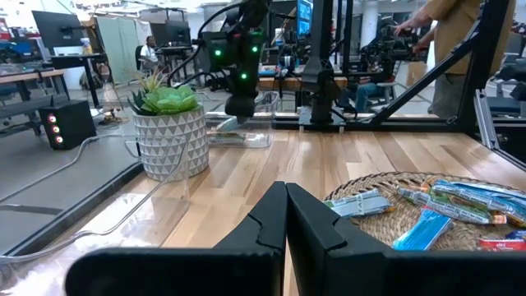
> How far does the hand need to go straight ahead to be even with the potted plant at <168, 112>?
360 mm in the pointing direction.
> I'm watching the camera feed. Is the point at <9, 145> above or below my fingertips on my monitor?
In the picture, the point at <9, 145> is above the fingertips.
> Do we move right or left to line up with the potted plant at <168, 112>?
It's left for the potted plant at <168, 112>.
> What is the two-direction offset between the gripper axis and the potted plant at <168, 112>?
It's 178 mm to the left and 40 mm down.
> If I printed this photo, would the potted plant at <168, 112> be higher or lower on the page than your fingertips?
The potted plant at <168, 112> is higher in the photo.
